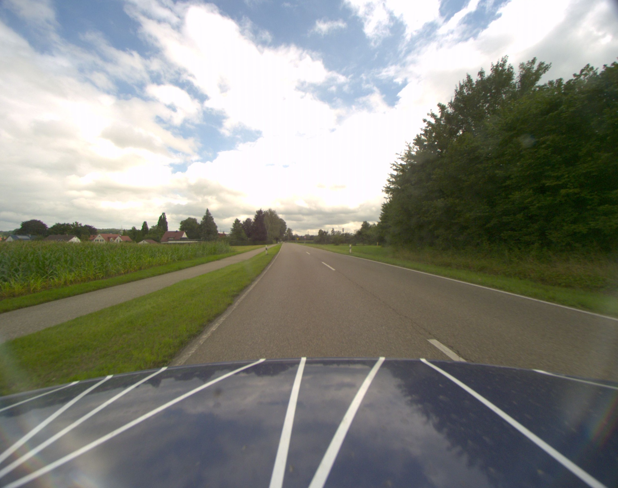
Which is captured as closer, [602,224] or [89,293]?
[602,224]

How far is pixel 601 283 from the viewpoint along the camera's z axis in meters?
6.10

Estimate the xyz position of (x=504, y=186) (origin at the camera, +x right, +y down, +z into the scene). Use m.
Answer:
(7.91, -2.31, 9.54)

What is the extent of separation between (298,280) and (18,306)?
8.43 meters

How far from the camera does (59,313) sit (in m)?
6.17

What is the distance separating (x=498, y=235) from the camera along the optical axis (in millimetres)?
12087

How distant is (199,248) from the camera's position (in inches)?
1022

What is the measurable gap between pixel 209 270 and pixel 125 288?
5265 millimetres

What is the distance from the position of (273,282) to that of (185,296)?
3.08m

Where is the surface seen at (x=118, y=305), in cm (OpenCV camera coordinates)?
(-583, 186, 696)

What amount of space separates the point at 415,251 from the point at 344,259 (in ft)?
20.0

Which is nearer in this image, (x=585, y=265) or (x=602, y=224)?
(x=602, y=224)

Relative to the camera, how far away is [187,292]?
8.16m

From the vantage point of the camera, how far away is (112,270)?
1106 centimetres

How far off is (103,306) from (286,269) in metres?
7.92

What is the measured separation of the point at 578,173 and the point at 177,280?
1653 centimetres

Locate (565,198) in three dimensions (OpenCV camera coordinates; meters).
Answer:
(8.95, -1.59, 8.29)

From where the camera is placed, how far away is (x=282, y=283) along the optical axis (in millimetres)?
8907

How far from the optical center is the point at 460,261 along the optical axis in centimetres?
1260

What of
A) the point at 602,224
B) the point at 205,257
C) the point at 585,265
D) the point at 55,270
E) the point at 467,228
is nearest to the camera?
the point at 602,224

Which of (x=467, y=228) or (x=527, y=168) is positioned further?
(x=467, y=228)

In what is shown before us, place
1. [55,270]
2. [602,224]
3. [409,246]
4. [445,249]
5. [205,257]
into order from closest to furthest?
[602,224]
[55,270]
[445,249]
[409,246]
[205,257]

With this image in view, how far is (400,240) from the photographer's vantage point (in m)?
24.1
